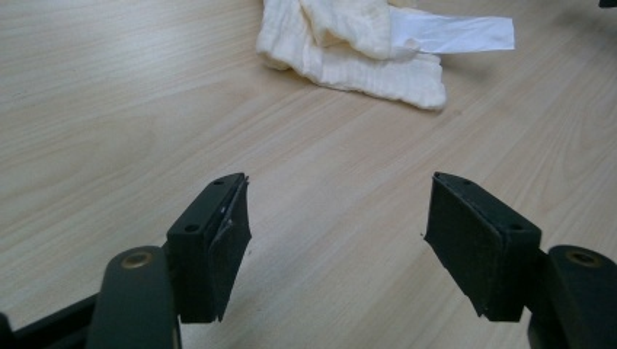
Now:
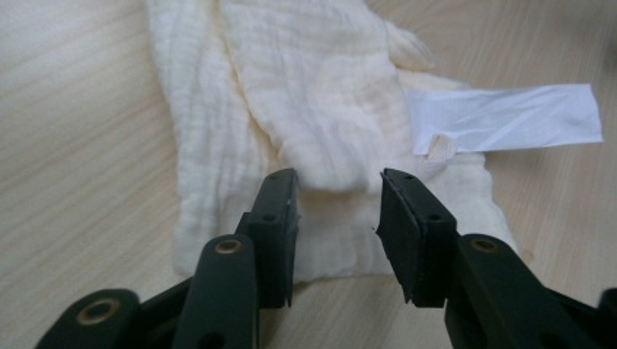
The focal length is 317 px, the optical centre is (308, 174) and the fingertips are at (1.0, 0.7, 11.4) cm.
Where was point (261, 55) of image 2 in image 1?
out of view
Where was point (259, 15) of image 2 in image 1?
out of view
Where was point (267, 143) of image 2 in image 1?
[307, 20]
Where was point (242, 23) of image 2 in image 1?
out of view
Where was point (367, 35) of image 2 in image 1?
out of view
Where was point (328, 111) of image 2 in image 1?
[343, 12]
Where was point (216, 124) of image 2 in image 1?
[283, 5]
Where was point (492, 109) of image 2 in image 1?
[446, 28]
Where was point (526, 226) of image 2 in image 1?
[461, 101]
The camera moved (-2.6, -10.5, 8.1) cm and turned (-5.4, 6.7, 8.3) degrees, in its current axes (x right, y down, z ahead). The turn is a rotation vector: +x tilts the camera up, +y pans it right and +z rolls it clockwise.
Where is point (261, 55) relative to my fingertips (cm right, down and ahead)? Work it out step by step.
In image 1: out of view, so can't triangulate
Estimated depth ≈ 12.4 cm
Right of the camera = (x - centre x) × depth / focal length = (261 - 308) × 12.4 / 317 = -1.8 cm
Down from the camera = (y - centre y) × depth / focal length = (55 - 174) × 12.4 / 317 = -4.7 cm
From the fingertips = (right, down, depth) - fingertips = (-1.8, -4.7, 12.4) - (1.0, 0.7, 11.4) = (-2.8, -5.4, 1.0) cm
Would the fingertips close on that exact spot? no
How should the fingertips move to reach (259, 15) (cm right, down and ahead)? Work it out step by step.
In image 1: out of view, so can't triangulate
Estimated depth ≈ 13.5 cm
Right of the camera = (x - centre x) × depth / focal length = (259 - 308) × 13.5 / 317 = -2.1 cm
Down from the camera = (y - centre y) × depth / focal length = (15 - 174) × 13.5 / 317 = -6.8 cm
From the fingertips = (right, down, depth) - fingertips = (-2.1, -6.8, 13.5) - (1.0, 0.7, 11.4) = (-3.1, -7.5, 2.1) cm
Would the fingertips close on that exact spot? no
